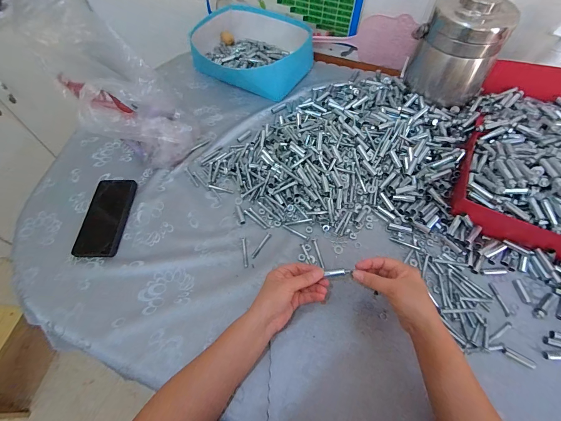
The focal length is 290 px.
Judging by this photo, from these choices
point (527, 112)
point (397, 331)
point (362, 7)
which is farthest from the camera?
point (362, 7)

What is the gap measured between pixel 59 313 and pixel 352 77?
814 millimetres

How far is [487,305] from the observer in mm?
455

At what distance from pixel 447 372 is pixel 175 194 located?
0.53 m

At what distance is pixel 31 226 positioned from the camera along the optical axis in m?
0.54

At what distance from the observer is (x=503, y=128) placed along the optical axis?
0.54m

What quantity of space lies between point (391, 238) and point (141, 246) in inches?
17.95

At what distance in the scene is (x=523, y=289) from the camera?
18.42 inches

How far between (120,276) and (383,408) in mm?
452

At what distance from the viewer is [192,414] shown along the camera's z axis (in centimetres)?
34.0

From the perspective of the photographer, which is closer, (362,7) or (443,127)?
(443,127)

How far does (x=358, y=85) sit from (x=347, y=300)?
1.724 ft

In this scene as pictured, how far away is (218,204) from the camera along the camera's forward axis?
0.57m

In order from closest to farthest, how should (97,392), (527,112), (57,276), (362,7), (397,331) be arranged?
1. (397,331)
2. (57,276)
3. (527,112)
4. (362,7)
5. (97,392)

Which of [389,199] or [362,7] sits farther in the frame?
[362,7]

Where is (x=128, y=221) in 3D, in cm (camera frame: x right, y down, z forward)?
(-28.9, 2.2, 54.4)

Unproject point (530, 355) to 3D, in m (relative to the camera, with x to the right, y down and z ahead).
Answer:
(0.363, 0.211, 0.416)

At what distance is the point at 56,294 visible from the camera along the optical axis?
0.48 m

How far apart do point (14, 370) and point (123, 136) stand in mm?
1134

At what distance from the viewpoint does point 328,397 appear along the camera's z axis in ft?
1.30

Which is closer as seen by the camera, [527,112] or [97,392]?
[527,112]

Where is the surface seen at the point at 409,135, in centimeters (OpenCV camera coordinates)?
(27.3, -15.9, 60.4)

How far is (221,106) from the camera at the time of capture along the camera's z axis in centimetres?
72.3
